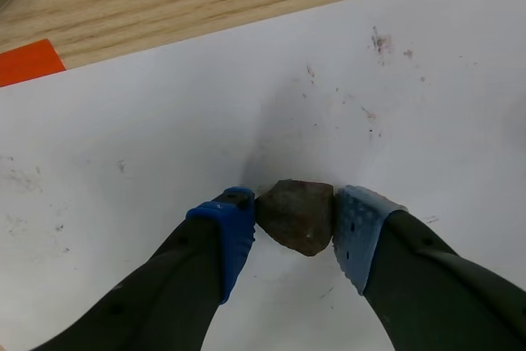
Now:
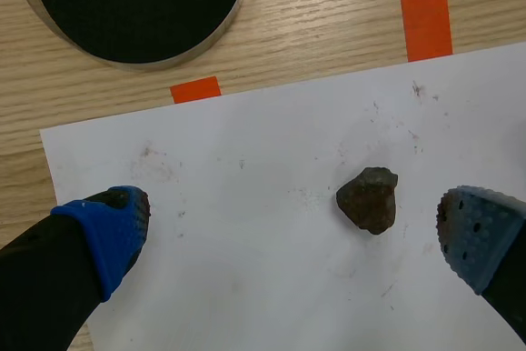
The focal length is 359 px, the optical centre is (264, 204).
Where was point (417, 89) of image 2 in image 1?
[379, 41]
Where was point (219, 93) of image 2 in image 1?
[61, 66]
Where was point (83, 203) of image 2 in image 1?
on the gripper
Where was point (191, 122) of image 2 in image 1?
[33, 113]
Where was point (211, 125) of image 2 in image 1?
[63, 116]
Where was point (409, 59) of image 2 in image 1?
out of view
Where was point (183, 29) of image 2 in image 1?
out of view
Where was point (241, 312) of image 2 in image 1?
hidden
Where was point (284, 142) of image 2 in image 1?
[176, 134]
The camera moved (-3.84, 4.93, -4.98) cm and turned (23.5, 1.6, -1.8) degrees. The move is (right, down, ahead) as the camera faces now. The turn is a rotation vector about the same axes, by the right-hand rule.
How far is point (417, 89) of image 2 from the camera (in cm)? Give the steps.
Match in image 1: (379, 41)
Lens distortion: small
Corrected for the turn = (379, 41) rotated by (-23.5, -1.6, 1.8) degrees = (361, 202)
Disparity in y = 202 - 89 = 113 px
Pixels from centre = 202 - 204 = -2 px
Depth = (focal length · move down - pixels from centre · move ahead) / disparity = (359 · 4.93 - (-2) · (-4.98)) / 113 = (1769.87 - 9.96) / 113 = 1759.91 / 113 = 15.6 cm
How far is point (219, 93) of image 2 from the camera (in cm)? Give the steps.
Match in image 1: (61, 66)
Lens distortion: small
Corrected for the turn = (61, 66) rotated by (-23.5, -1.6, 1.8) degrees = (64, 213)
Disparity in x = 64 - 219 = -155 px
Pixels from centre = 64 - 264 = -200 px
Depth = (focal length · move right - pixels from centre · move ahead) / disparity = (359 · (-3.84) - (-200) · (-4.98)) / (-155) = (-1378.56 - 996) / (-155) = -2374.56 / (-155) = 15.3 cm
